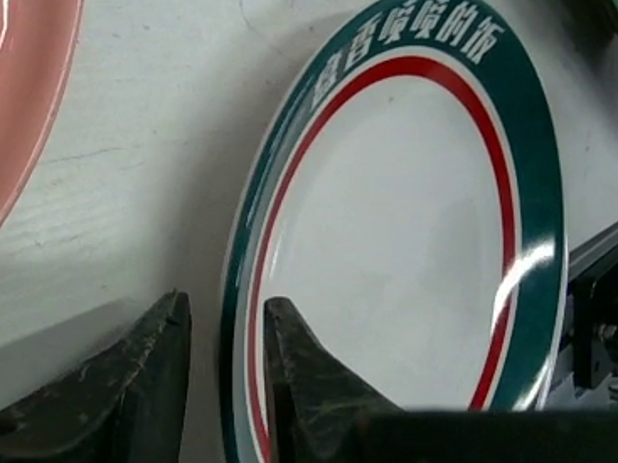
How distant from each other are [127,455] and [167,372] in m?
0.038

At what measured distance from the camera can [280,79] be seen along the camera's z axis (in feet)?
0.610

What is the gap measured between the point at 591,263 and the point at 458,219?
181 mm

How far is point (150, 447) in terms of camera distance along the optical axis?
10.5cm

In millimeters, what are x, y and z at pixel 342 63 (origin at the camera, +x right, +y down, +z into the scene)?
(9, -46, 184)

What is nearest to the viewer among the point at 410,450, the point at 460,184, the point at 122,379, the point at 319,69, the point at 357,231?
the point at 410,450

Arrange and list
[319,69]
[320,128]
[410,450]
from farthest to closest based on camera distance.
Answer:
[320,128], [319,69], [410,450]

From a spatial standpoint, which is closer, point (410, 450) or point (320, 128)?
point (410, 450)

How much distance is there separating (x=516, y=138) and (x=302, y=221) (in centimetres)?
11.2

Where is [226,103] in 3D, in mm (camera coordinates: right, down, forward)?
(-22, -33, 171)

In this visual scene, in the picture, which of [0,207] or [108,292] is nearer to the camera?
[0,207]

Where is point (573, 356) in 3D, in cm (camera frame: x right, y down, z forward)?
(15.2, 7.2, 39.5)

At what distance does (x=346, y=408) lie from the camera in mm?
83

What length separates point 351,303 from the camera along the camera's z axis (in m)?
0.212

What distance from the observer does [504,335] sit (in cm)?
28.1

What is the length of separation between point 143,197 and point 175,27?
42mm

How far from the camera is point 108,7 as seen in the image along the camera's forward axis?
0.467 ft

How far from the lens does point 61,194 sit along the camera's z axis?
0.452 ft

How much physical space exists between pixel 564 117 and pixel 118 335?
27.2cm

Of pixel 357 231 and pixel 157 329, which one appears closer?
pixel 157 329

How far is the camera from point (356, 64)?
19.3 centimetres

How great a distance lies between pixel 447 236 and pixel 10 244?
0.163 metres

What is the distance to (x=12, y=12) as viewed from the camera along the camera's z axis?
0.390 feet
